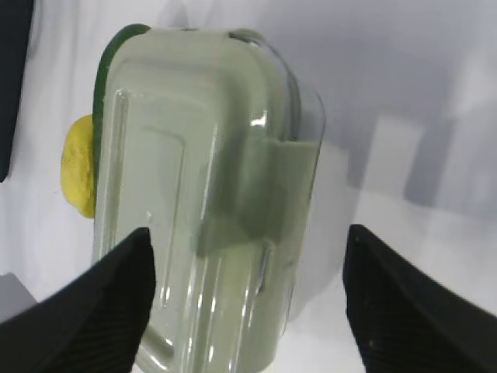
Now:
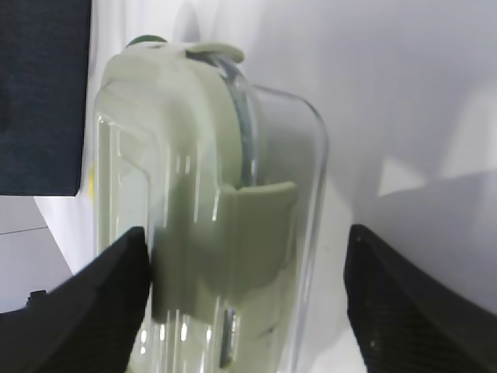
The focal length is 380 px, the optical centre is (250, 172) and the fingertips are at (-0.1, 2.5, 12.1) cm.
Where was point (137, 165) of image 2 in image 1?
[167, 133]
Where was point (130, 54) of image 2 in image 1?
[156, 35]
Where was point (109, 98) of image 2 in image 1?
[133, 73]
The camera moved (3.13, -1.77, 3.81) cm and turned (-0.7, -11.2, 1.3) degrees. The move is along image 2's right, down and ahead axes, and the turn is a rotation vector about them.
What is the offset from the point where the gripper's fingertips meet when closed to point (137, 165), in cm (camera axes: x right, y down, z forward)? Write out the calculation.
Same point in image 1: (167, 133)
Lens distortion: small
Corrected for the turn = (167, 133) rotated by (0.7, 11.2, -1.3) degrees = (242, 130)
Disparity in x = 242 - 137 = 105 px
Pixels from centre = 242 - 250 = -8 px
Depth = (focal length * move right - pixels from centre * move ahead) / disparity = (380 * 3.13 - (-8) * 3.81) / 105 = (1189.4 - (-30.48)) / 105 = 1219.88 / 105 = 11.6 cm
Right of the camera = (x - centre x) * depth / focal length = (137 - 250) * 11.6 / 380 = -3.4 cm
Down from the camera = (y - centre y) * depth / focal length = (165 - 172) * 11.6 / 380 = -0.2 cm
From the fingertips = (right, down, depth) - fingertips = (-3.4, -0.2, 11.6) - (-0.1, 2.5, 12.1) = (-3.3, -2.7, -0.5) cm
Between the fingers? no
